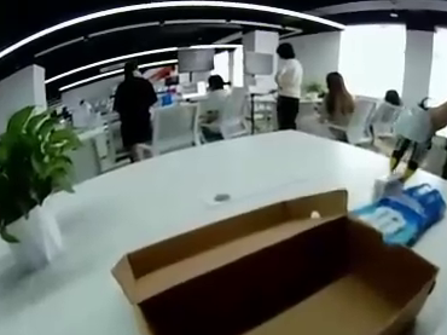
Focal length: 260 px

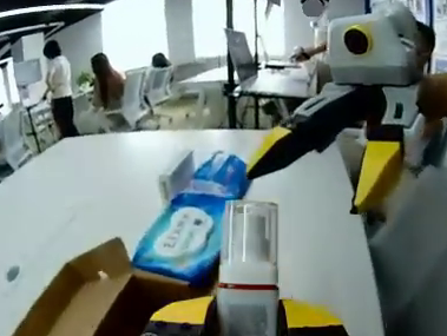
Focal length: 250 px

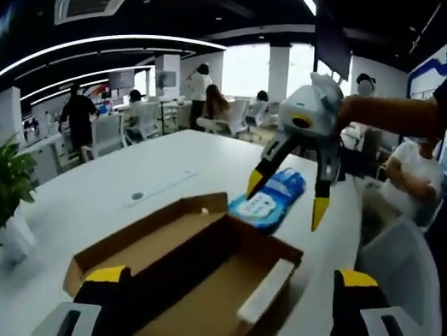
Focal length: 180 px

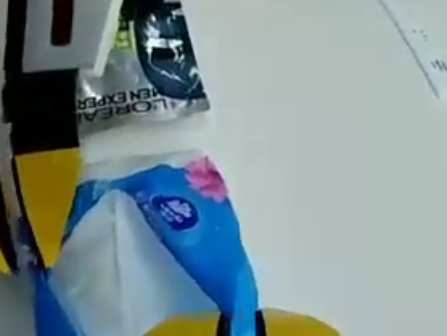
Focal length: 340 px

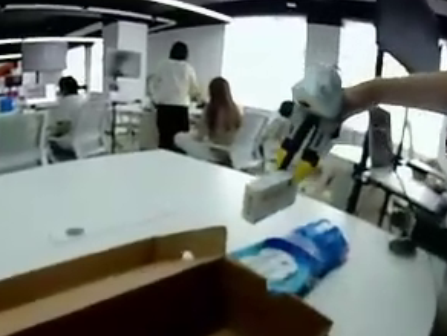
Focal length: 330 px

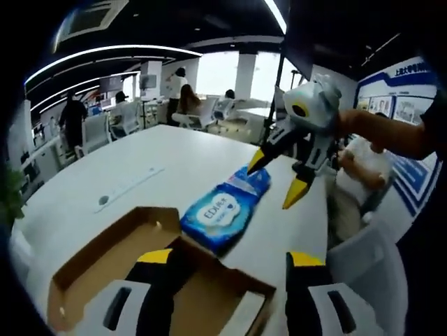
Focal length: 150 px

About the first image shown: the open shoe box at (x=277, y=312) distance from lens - 27 centimetres.
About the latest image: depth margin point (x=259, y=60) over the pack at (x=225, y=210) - 283 centimetres.
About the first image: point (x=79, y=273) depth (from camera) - 40 centimetres.
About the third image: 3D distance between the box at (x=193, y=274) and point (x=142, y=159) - 67 centimetres.
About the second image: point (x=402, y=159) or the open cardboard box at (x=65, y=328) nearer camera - Point (x=402, y=159).
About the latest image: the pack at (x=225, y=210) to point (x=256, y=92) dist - 442 centimetres.
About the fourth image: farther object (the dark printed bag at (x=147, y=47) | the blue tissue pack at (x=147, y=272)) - The dark printed bag.
